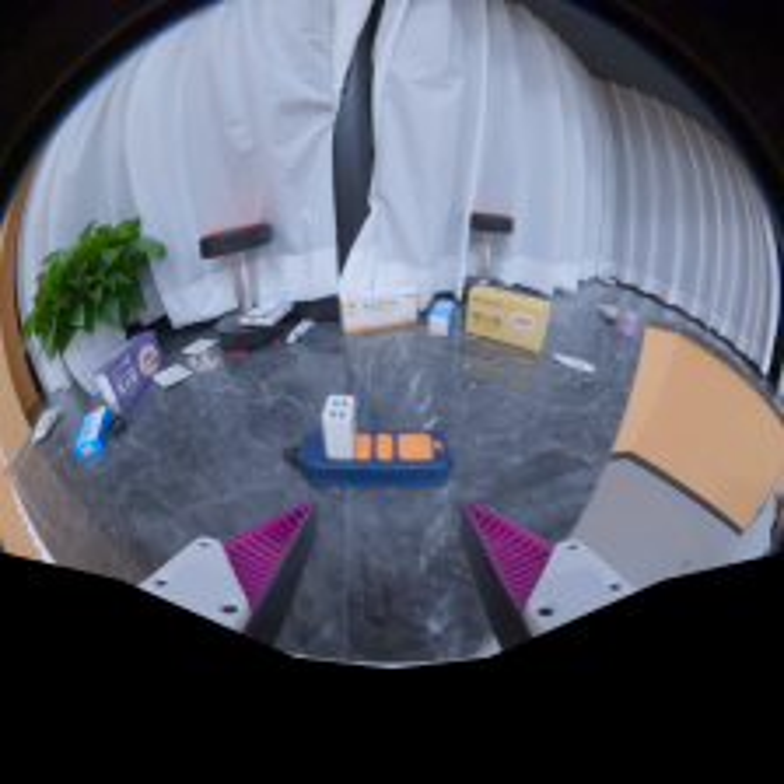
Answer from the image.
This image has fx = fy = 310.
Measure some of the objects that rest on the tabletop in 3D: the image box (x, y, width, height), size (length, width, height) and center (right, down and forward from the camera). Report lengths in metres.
- blue power strip: [294, 430, 161, 56]; [0.168, 0.053, 0.034]; [-0.019, 0.078, 0.336] m

